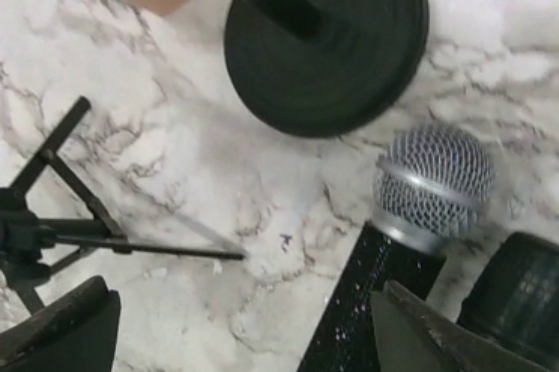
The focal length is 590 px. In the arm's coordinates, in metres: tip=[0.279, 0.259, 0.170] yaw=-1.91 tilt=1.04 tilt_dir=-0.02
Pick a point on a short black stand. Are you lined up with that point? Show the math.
Short black stand: at (326, 33)
Where the gripper would land if lowered straight down: (409, 279)
Gap right in the picture ≈ -0.030 m
Gap up in the picture ≈ 0.122 m
Picture right, in the arm's axes = (cos(yaw), sin(yaw)) = (cos(-1.91), sin(-1.91)) = (-0.333, -0.943)
Picture up, in the arm's axes = (-sin(yaw), cos(yaw)) = (0.943, -0.333)
Move = gap right × picture right + gap up × picture up = -0.030 × (-0.333, -0.943) + 0.122 × (0.943, -0.333) = (0.125, -0.012) m
New position = tip + move = (0.279, 0.259) + (0.125, -0.012) = (0.404, 0.247) m
Distance to move = √(0.125² + (-0.012)²) = 0.126 m
Lined up (within 0.02 m)? 0.126 ≥ 0.02, so no
